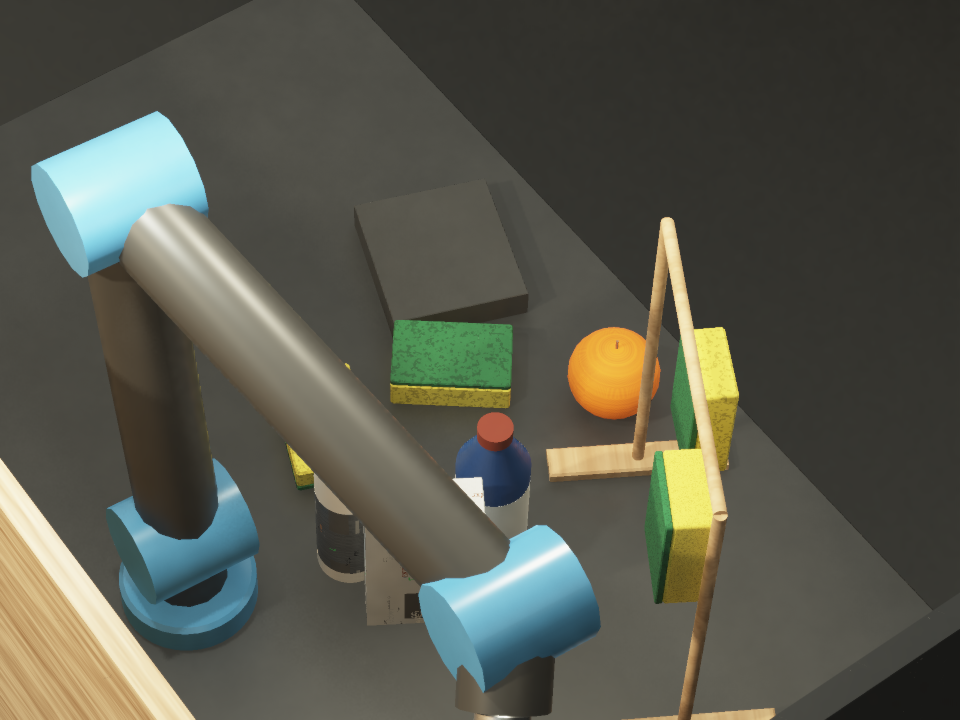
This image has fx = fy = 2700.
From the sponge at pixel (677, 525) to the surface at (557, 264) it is 1.9 ft.
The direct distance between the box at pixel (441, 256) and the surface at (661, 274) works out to 1.2 ft.
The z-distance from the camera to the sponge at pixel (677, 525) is 6.5 ft.
